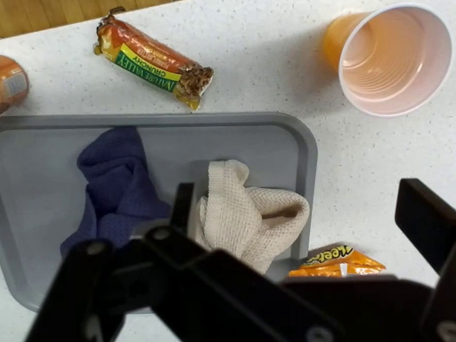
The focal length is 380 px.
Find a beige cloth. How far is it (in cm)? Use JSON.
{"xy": [254, 217], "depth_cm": 44.9}
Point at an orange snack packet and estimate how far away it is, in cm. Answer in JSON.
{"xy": [335, 260], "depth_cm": 51.3}
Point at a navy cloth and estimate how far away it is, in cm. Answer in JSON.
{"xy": [124, 204], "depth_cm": 41.5}
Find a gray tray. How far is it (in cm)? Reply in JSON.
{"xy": [21, 151], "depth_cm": 45.1}
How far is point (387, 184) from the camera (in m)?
0.48
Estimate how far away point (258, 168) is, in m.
0.46
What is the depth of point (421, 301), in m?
0.09
